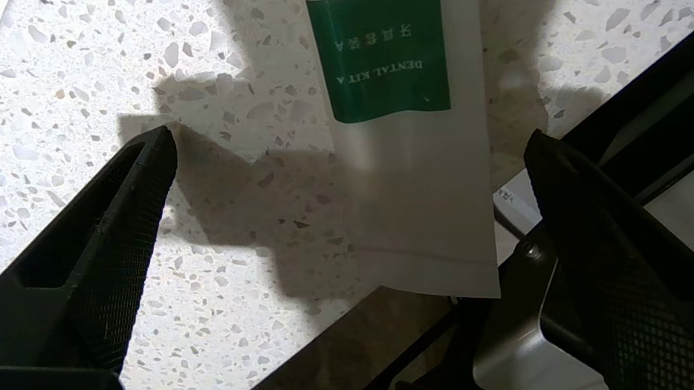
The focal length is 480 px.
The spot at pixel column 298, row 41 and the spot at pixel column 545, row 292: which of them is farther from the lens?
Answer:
the spot at pixel column 545, row 292
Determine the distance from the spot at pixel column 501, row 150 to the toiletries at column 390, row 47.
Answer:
1.9 in
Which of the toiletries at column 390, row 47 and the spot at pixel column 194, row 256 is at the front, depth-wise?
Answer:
the toiletries at column 390, row 47
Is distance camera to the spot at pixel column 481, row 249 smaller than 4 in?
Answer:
no
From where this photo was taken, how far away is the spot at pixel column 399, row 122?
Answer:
4.3 in
